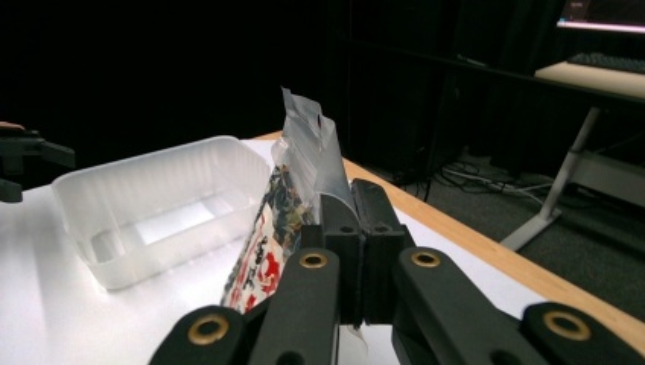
- Seen from the camera, which is farther off, the spot at (402, 165) or the keyboard? If it isn't there, say none.
- The spot at (402, 165)
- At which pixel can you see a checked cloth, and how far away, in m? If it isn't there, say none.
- none
- Do you think the spot at (504, 50) or the spot at (85, 224) is closer to the camera?
- The spot at (85, 224)
- Work out how far the spot at (228, 123) is from the camera's viewpoint. Answer in m. Roughly is fine.
- Approx. 1.5 m
